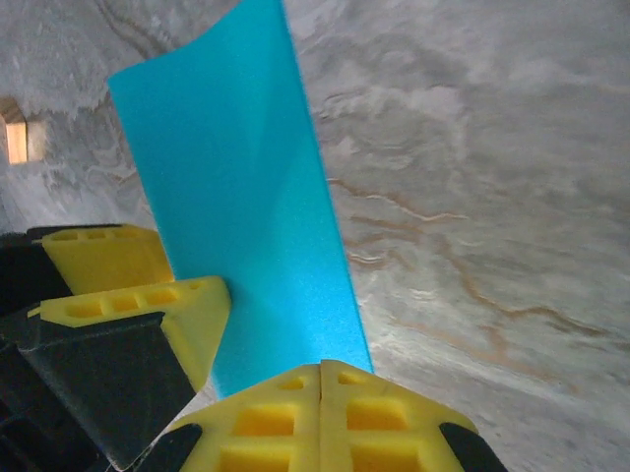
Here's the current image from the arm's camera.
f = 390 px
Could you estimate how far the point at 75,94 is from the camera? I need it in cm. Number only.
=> 22.9
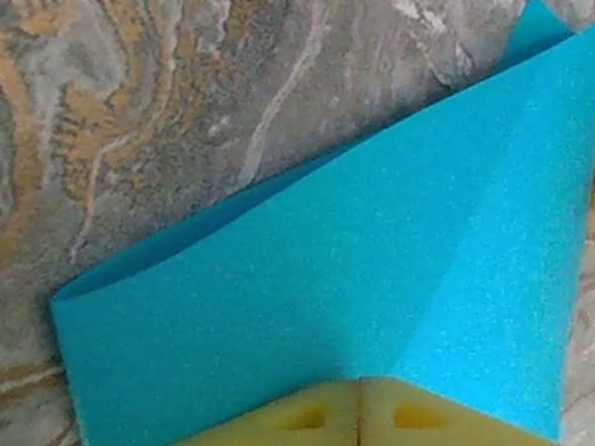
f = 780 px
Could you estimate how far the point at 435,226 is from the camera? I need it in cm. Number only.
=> 10.2
